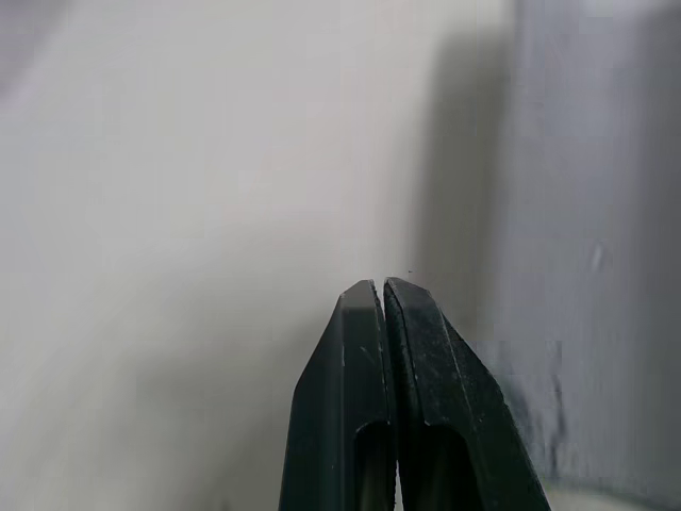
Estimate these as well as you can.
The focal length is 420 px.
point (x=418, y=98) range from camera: 17.9 cm
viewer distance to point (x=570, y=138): 13.7 cm
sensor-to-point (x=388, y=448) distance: 6.1 cm
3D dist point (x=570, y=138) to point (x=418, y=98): 6.6 cm
